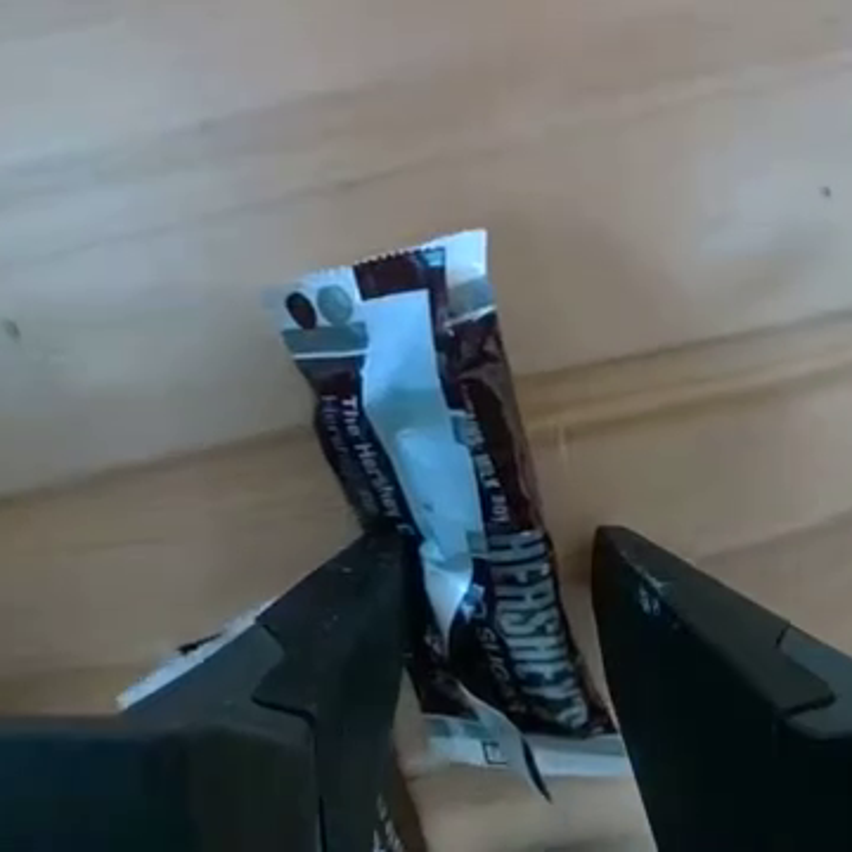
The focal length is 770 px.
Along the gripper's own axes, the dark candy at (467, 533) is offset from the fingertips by 0.2 inches to the left, 0.5 inches up and 0.5 inches back.
